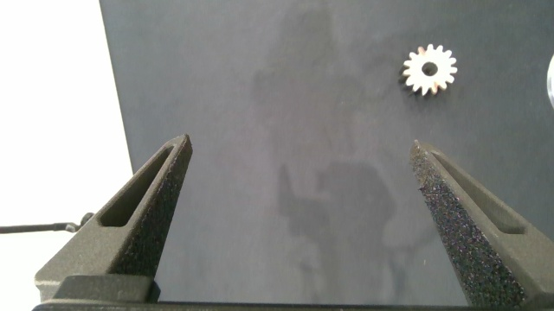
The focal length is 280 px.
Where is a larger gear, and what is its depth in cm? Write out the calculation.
Position in the image: (429, 70)
Edge pixels: (406, 69), (456, 69)
Size in pixels = 456 − 406 = 50 px
True size ≈ 4.8 cm
Depth = focal length × true size / size in pixels = 280 × 4.8 / 50 = 26.9 cm
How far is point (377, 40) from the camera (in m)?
0.32
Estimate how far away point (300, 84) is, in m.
0.34
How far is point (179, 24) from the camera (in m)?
0.38
